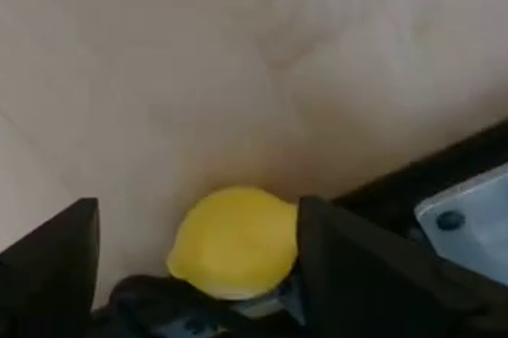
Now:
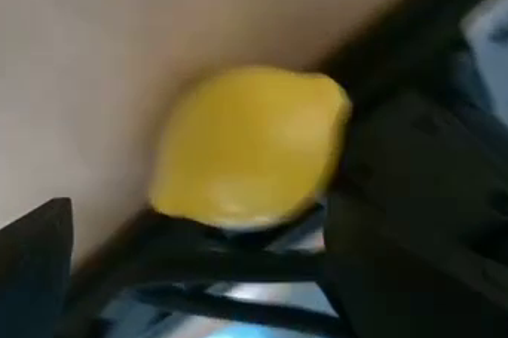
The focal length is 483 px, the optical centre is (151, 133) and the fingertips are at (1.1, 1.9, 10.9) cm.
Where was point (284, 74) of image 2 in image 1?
[268, 196]
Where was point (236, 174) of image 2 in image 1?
[226, 255]
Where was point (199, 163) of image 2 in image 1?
[204, 242]
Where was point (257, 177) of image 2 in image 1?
[240, 260]
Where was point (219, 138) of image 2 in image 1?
[221, 228]
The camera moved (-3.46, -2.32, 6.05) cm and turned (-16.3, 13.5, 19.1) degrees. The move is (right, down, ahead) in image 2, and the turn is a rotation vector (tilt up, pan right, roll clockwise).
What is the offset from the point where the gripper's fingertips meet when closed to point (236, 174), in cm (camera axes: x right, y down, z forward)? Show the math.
Match in image 1: (226, 255)
Lens distortion: small
Corrected for the turn = (226, 255) rotated by (16.3, -13.5, -19.1) degrees = (124, 105)
Shift in x = 124 - 236 = -112 px
Pixels from centre = 124 - 151 = -27 px
Depth = (focal length · move right - pixels from centre · move ahead) / shift = (483 · (-3.46) - (-27) · 6.05) / (-112) = (-1671.18 - (-163.35)) / (-112) = -1507.83 / (-112) = 13.5 cm
Right of the camera = (x - centre x) · depth / focal length = (236 - 151) · 13.5 / 483 = 2.4 cm
Down from the camera = (y - centre y) · depth / focal length = (174 - 133) · 13.5 / 483 = 1.1 cm
Offset = (right, down, depth) - fingertips = (2.4, 1.1, 13.5) - (1.1, 1.9, 10.9) = (1.3, -0.8, 2.6) cm
Between the fingers? no
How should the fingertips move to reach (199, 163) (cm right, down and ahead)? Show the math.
Match in image 1: (204, 242)
Lens distortion: small
Corrected for the turn = (204, 242) rotated by (16.3, -13.5, -19.1) degrees = (101, 101)
Shift in x = 101 - 199 = -98 px
Pixels from centre = 101 - 151 = -50 px
Depth = (focal length · move right - pixels from centre · move ahead) / shift = (483 · (-3.46) - (-50) · 6.05) / (-98) = (-1671.18 - (-302.5)) / (-98) = -1368.68 / (-98) = 14.0 cm
Right of the camera = (x - centre x) · depth / focal length = (199 - 151) · 14.0 / 483 = 1.4 cm
Down from the camera = (y - centre y) · depth / focal length = (163 - 133) · 14.0 / 483 = 0.9 cm
Offset = (right, down, depth) - fingertips = (1.4, 0.9, 14.0) - (1.1, 1.9, 10.9) = (0.3, -1.0, 3.1) cm
Between the fingers? no
